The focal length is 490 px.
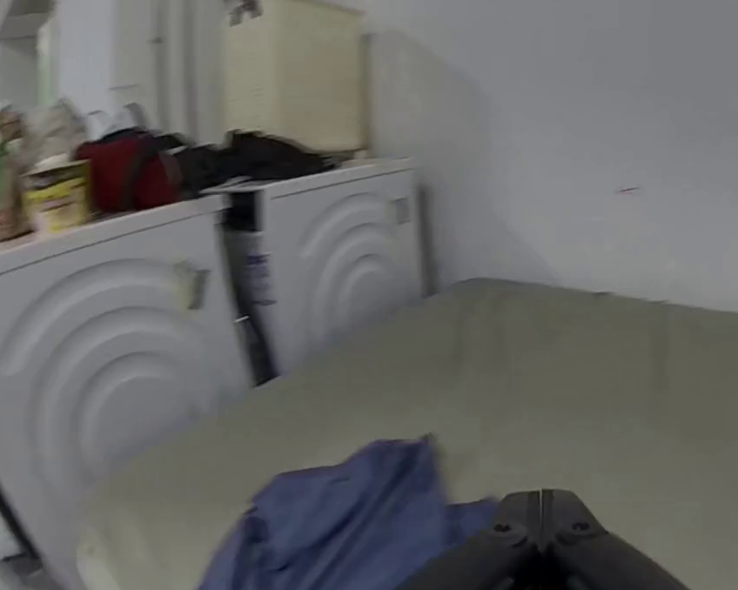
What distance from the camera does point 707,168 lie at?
3.175 ft

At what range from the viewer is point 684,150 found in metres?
0.994

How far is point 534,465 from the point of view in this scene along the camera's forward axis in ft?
1.823

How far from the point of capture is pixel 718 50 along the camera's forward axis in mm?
859

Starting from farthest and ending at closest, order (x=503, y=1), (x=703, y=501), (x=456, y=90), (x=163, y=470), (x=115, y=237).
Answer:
(x=456, y=90) > (x=503, y=1) > (x=115, y=237) > (x=163, y=470) > (x=703, y=501)

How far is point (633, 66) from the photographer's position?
3.350 ft

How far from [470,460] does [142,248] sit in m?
0.615

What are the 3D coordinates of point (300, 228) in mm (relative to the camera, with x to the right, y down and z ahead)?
(-147, -137, 1049)

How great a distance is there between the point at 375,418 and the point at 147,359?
0.416 metres

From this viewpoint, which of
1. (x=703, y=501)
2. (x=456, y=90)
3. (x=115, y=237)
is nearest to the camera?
(x=703, y=501)

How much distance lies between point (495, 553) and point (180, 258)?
860 millimetres

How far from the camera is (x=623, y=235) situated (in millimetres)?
1173

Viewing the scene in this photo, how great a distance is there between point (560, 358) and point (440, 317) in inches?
12.34

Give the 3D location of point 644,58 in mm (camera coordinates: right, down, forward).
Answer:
(644, -600, 995)

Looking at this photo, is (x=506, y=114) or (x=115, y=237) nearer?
(x=115, y=237)

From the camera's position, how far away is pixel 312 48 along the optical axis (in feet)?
4.224

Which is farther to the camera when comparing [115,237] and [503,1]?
[503,1]

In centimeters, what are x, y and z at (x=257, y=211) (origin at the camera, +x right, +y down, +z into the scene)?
(-22.6, -15.9, 97.7)

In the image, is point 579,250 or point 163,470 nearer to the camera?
point 163,470

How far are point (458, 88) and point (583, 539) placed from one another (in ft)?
4.875

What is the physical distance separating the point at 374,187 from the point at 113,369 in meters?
0.726

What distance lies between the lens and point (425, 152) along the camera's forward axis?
4.995 feet

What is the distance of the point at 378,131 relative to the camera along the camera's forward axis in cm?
164.8
